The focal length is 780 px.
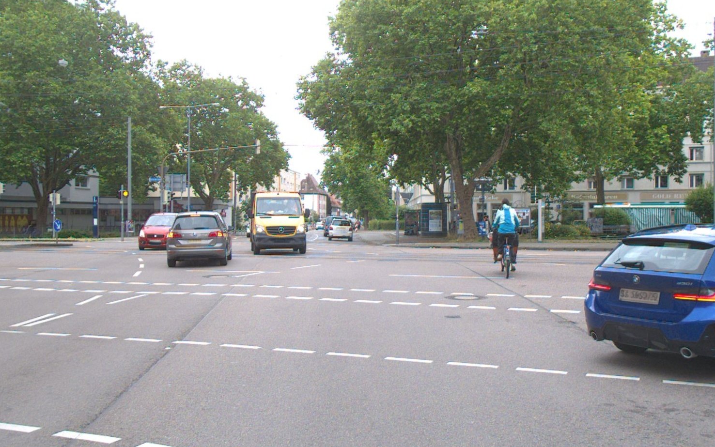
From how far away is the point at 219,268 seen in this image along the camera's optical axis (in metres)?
22.7

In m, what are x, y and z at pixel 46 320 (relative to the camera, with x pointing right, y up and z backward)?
(-4.81, -1.42, -12.13)

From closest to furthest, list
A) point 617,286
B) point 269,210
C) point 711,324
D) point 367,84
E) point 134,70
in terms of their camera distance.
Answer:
point 711,324, point 617,286, point 269,210, point 367,84, point 134,70

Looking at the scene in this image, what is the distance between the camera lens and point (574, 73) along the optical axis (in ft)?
157

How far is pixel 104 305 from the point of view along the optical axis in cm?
1413

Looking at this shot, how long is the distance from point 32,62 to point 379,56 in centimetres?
2917

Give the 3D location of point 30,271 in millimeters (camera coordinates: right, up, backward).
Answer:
(-9497, -1339, -22779)

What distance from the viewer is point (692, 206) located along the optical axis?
58.3 metres

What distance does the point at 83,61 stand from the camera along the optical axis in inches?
2569

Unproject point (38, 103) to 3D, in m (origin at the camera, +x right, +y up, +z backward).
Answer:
(-24.53, 8.76, -60.20)

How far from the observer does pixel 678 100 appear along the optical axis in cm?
6949

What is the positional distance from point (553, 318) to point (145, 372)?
6.32 metres

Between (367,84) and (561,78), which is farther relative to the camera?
(367,84)

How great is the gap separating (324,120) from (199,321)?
121ft

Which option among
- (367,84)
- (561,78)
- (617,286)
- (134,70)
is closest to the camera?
(617,286)

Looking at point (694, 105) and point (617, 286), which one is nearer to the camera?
point (617, 286)

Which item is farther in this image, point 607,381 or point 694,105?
point 694,105

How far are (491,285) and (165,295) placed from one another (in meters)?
6.78

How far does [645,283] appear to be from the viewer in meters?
7.70

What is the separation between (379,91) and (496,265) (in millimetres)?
25389

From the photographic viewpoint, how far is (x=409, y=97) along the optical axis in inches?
1760

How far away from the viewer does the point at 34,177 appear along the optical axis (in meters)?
71.0

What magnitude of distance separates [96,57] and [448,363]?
68.3m
